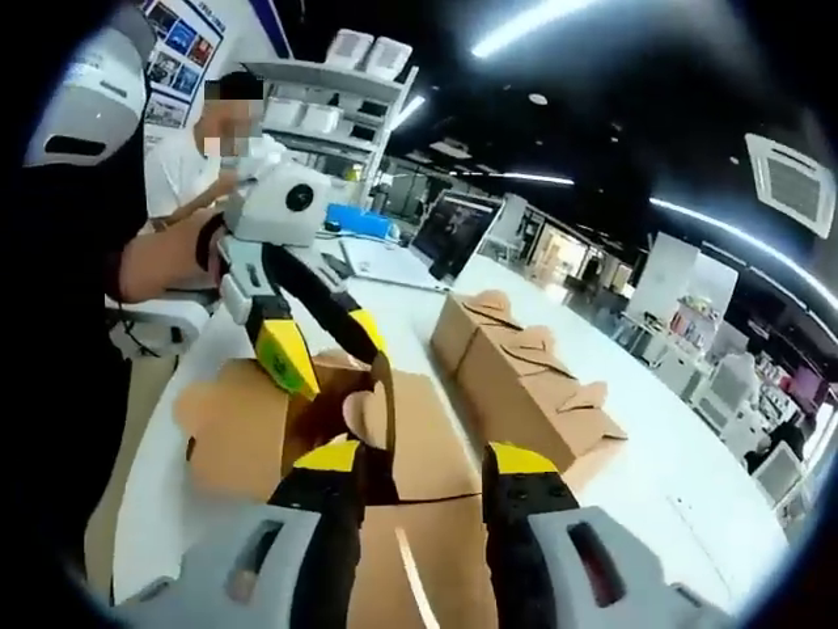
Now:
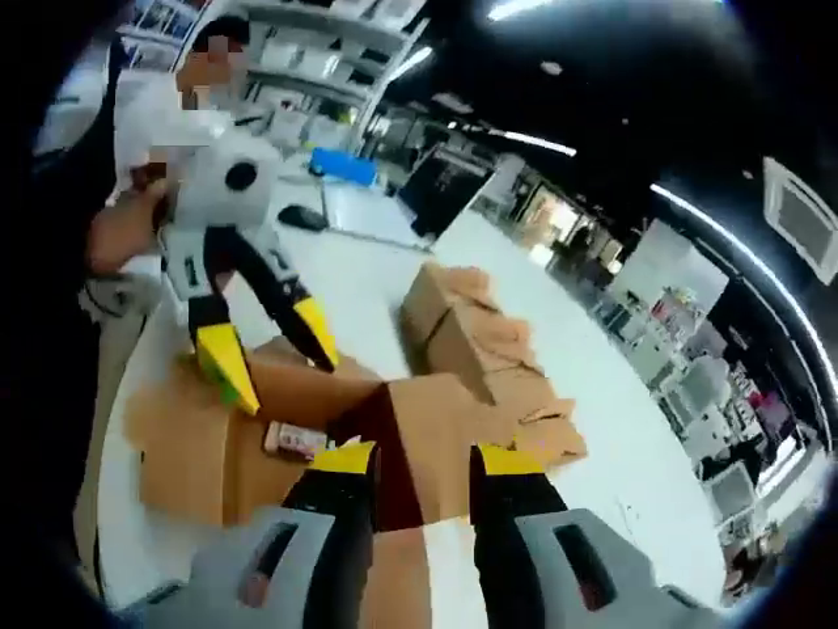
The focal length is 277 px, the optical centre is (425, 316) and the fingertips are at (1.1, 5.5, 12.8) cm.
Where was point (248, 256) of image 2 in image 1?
[302, 271]
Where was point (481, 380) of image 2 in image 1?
[516, 381]
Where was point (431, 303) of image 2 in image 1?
[460, 326]
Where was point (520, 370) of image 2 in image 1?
[550, 373]
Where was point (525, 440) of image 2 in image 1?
[563, 426]
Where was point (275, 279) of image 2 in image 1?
[329, 291]
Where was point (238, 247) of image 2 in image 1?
[293, 263]
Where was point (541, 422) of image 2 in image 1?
[576, 411]
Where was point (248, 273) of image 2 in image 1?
[299, 292]
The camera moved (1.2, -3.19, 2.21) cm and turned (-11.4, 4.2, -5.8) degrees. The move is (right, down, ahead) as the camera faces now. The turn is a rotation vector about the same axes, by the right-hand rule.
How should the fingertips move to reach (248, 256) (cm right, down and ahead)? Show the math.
Match in image 1: (302, 271)
Lens distortion: too large to triangulate
Estimated depth ≈ 13.9 cm
Right of the camera ≈ -10.7 cm
Down from the camera ≈ -3.6 cm
Offset = (right, down, depth) - fingertips = (-10.7, -3.6, 13.9) - (1.1, 5.5, 12.8) = (-11.8, -9.1, 1.1) cm
Is that point where the fingertips would close? no
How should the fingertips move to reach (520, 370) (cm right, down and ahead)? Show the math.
Match in image 1: (550, 373)
Lens distortion: too large to triangulate
Estimated depth ≈ 22.0 cm
Right of the camera ≈ 8.0 cm
Down from the camera ≈ 4.5 cm
Offset = (right, down, depth) - fingertips = (8.0, 4.5, 22.0) - (1.1, 5.5, 12.8) = (6.9, -1.0, 9.2) cm
Is that point where the fingertips would close? no
